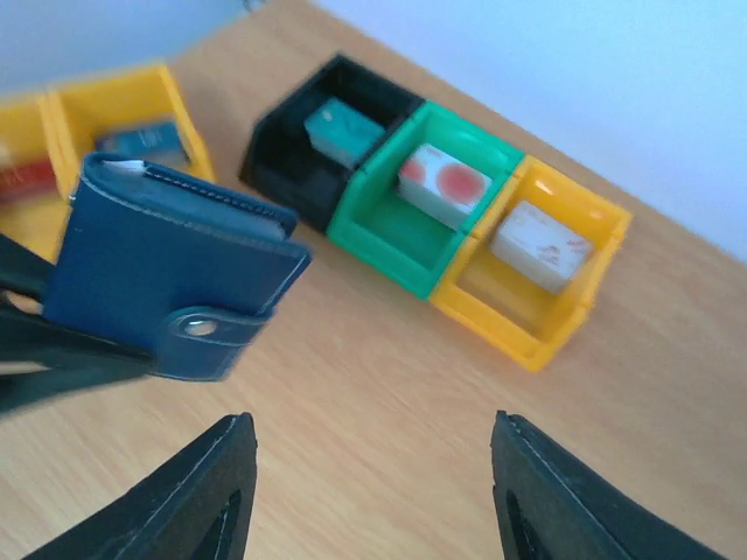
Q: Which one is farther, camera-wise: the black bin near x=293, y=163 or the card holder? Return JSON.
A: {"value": "black bin"}
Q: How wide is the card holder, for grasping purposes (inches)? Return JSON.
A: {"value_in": 3.0}
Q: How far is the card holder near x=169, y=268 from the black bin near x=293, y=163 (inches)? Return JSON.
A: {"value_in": 15.8}
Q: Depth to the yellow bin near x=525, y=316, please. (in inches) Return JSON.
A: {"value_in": 18.4}
